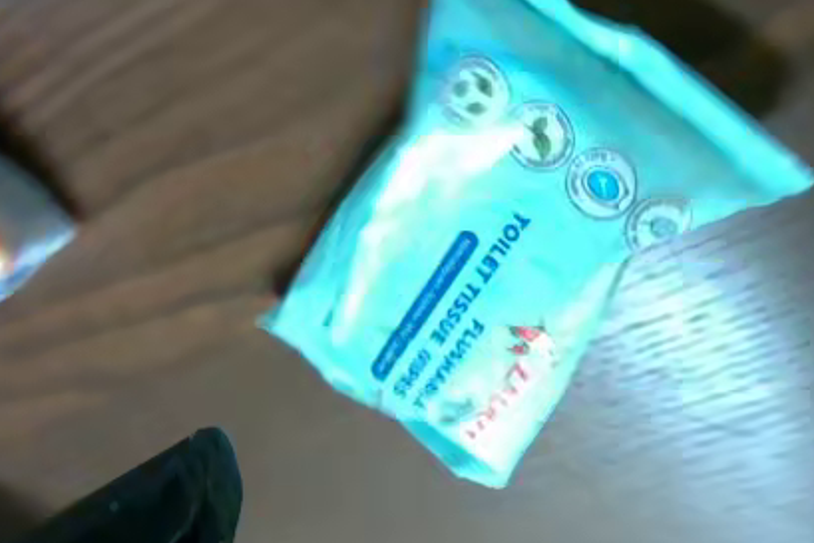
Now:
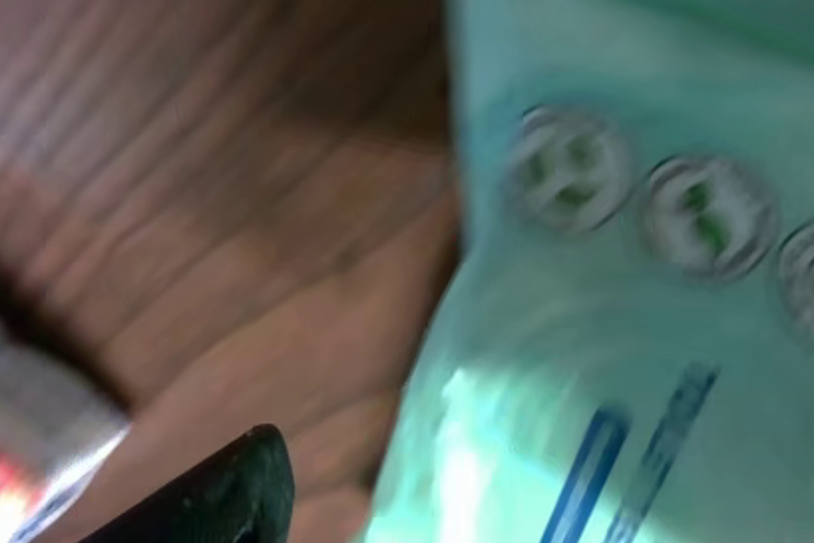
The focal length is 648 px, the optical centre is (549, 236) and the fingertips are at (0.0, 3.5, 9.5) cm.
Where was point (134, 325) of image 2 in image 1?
[93, 154]
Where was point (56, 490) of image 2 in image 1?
[21, 265]
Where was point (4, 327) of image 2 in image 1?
out of view
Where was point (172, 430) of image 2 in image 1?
[112, 237]
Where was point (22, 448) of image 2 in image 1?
[1, 227]
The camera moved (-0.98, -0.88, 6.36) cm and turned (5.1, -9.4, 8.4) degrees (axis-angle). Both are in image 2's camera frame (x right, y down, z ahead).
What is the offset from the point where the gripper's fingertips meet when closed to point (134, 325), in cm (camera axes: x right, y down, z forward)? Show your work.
In image 1: (93, 154)
Lens distortion: small
Corrected for the turn = (93, 154) rotated by (-5.1, 9.4, -8.4) degrees = (235, 270)
Disparity in x = 235 - 134 = 101 px
Pixels from centre = 235 - 549 = -314 px
Depth = (focal length * move right - pixels from centre * move ahead) / disparity = (648 * (-0.98) - (-314) * 6.36) / 101 = (-635.04 - (-1997.04)) / 101 = 1362 / 101 = 13.5 cm
Right of the camera = (x - centre x) * depth / focal length = (134 - 549) * 13.5 / 648 = -8.6 cm
Down from the camera = (y - centre y) * depth / focal length = (325 - 236) * 13.5 / 648 = 1.9 cm
From the fingertips = (right, down, depth) - fingertips = (-8.6, 1.9, 13.5) - (0.0, 3.5, 9.5) = (-8.6, -1.6, 4.0) cm
Between the fingers? no
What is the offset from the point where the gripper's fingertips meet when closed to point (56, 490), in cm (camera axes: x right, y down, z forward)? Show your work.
In image 1: (21, 265)
Lens distortion: small
Corrected for the turn = (21, 265) rotated by (-5.1, 9.4, -8.4) degrees = (186, 379)
Disparity in x = 186 - 56 = 130 px
Pixels from centre = 186 - 549 = -363 px
Depth = (focal length * move right - pixels from centre * move ahead) / disparity = (648 * (-0.98) - (-363) * 6.36) / 130 = (-635.04 - (-2308.68)) / 130 = 1673.64 / 130 = 12.9 cm
Right of the camera = (x - centre x) * depth / focal length = (56 - 549) * 12.9 / 648 = -9.8 cm
Down from the camera = (y - centre y) * depth / focal length = (490 - 236) * 12.9 / 648 = 5.1 cm
From the fingertips = (right, down, depth) - fingertips = (-9.8, 5.1, 12.9) - (0.0, 3.5, 9.5) = (-9.8, 1.6, 3.4) cm
Between the fingers? no
